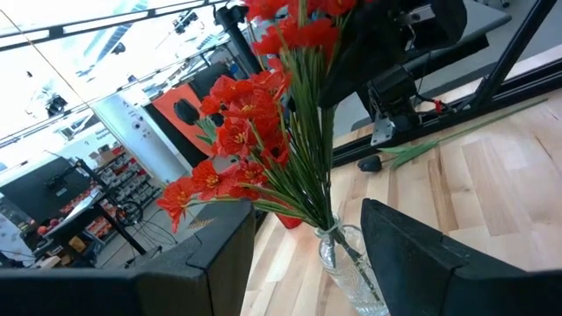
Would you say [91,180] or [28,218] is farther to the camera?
[91,180]

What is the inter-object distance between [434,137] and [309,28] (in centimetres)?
46.4

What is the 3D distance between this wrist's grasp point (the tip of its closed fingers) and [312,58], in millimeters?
143

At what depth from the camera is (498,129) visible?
47.8 cm

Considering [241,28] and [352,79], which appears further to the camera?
[241,28]

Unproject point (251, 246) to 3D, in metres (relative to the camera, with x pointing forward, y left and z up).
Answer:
(0.096, 0.011, -0.029)

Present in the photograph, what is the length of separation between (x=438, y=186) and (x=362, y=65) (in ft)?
1.02

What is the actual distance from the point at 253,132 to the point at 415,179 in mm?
409

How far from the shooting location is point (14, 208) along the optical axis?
2.43 m

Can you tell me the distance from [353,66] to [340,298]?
12.11 inches

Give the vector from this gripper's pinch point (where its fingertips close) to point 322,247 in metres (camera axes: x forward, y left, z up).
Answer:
(0.213, -0.034, -0.079)

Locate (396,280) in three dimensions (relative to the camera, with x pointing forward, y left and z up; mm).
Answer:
(79, -31, -33)

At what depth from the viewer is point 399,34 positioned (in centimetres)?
21.9

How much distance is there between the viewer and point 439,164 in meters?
0.49

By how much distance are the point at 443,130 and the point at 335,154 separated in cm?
26.0

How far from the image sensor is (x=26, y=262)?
7.941 ft

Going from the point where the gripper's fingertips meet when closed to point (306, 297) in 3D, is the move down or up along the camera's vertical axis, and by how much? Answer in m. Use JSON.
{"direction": "down", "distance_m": 0.184}

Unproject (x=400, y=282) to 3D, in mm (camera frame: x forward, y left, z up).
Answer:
(76, -32, -33)

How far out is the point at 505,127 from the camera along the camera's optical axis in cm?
47.2

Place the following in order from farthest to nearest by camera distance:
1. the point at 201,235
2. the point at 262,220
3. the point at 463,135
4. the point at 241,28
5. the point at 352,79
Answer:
the point at 241,28
the point at 262,220
the point at 463,135
the point at 352,79
the point at 201,235

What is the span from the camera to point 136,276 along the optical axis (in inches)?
1.38

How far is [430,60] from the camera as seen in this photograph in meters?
0.81

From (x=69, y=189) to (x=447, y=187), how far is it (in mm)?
3382

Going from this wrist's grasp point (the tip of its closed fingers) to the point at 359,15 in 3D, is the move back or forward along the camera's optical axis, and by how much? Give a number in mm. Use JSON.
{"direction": "forward", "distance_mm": 100}

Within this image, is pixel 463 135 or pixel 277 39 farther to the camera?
pixel 463 135

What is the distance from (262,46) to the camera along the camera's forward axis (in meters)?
0.21

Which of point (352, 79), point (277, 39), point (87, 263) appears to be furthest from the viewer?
point (87, 263)
